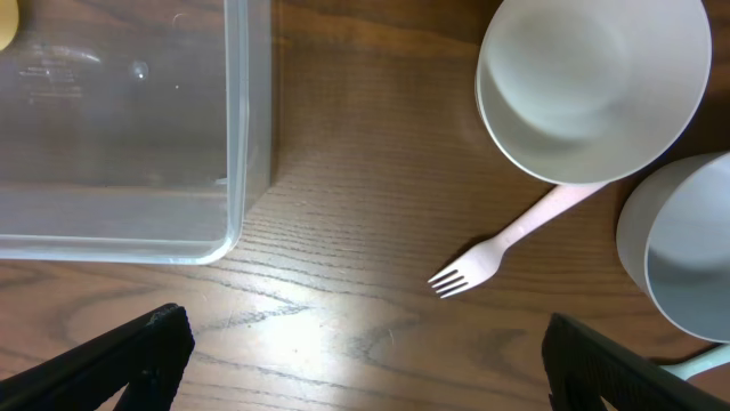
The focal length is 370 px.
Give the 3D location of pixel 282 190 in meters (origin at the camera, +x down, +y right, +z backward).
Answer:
(-0.010, -0.055, -0.256)

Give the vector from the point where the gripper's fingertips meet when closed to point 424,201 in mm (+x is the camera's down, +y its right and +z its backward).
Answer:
(-37, 44, -161)

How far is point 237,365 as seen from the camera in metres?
0.287

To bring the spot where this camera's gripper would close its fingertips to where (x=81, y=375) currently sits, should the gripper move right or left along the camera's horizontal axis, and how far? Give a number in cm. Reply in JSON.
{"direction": "left", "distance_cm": 4.7}

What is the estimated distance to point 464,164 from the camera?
25.0 cm

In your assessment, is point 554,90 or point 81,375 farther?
point 554,90

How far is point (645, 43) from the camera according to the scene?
0.709 feet

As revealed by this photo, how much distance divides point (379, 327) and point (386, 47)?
0.196m

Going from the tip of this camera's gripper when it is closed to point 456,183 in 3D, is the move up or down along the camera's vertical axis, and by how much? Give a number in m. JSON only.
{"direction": "up", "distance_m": 0.049}

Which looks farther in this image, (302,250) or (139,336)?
(302,250)

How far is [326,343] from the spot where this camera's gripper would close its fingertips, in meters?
0.201

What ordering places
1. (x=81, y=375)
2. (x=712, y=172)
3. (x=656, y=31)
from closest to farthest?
(x=81, y=375) < (x=656, y=31) < (x=712, y=172)

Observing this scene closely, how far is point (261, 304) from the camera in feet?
0.902

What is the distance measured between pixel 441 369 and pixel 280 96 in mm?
233

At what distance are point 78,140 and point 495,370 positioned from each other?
34.4 cm

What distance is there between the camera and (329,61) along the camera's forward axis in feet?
0.777

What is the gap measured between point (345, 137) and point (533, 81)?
0.126 meters

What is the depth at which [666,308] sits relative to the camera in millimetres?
233

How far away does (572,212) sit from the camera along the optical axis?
25.6 cm

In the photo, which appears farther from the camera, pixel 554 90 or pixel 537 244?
pixel 537 244

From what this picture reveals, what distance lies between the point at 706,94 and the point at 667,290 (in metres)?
0.132

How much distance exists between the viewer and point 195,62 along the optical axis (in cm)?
23.8

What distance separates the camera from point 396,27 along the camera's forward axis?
0.760ft

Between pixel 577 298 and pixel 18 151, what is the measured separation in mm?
409

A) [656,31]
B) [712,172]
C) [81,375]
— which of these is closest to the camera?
[81,375]

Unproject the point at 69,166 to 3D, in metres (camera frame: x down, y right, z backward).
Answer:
(-0.026, -0.203, -0.254)

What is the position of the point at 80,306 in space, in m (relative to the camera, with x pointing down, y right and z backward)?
(0.078, -0.213, -0.278)
